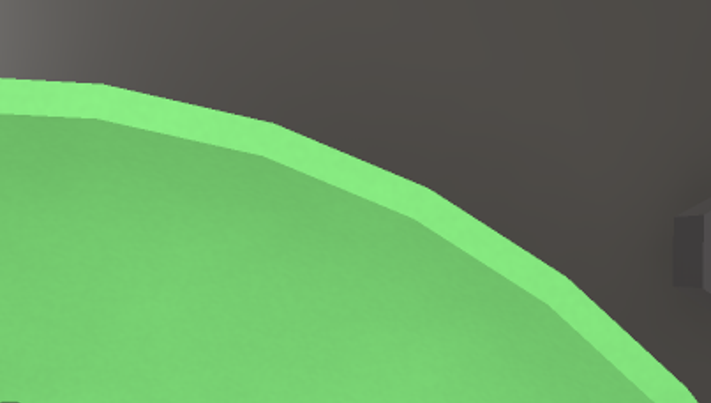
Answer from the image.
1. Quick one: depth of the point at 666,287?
From the lens, the point at 666,287 is about 4.8 inches away.
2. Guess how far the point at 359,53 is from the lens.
The point at 359,53 is at a depth of 4.7 inches.
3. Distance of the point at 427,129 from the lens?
The camera is separated from the point at 427,129 by 4.7 inches.
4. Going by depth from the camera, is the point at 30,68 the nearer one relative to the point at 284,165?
nope
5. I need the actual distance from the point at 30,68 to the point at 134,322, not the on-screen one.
Measured in 3D, the distance from the point at 30,68 to the point at 134,322 is 1.5 inches.
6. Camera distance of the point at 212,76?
The point at 212,76 is at a depth of 4.6 inches.
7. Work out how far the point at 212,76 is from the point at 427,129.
The segment joining the point at 212,76 and the point at 427,129 has a length of 1.1 inches.
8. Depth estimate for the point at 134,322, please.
The distance between the lens and the point at 134,322 is 3.9 inches.
